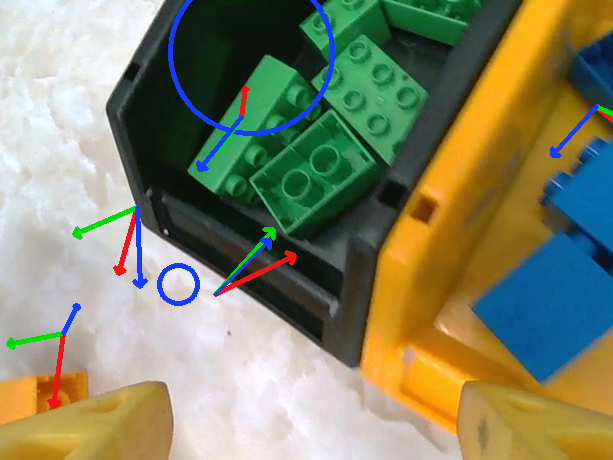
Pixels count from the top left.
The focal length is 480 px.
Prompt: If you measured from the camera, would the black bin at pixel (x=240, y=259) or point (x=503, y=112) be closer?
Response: Point (x=503, y=112).

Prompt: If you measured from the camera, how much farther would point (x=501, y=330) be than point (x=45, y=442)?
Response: ~80 mm.

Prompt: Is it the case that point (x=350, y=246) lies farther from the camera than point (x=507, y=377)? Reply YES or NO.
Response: NO.

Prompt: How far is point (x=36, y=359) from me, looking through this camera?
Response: ~271 mm.

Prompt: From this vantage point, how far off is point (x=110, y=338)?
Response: ~254 mm.

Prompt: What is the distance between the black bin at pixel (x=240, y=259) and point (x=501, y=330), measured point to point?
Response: ~98 mm.

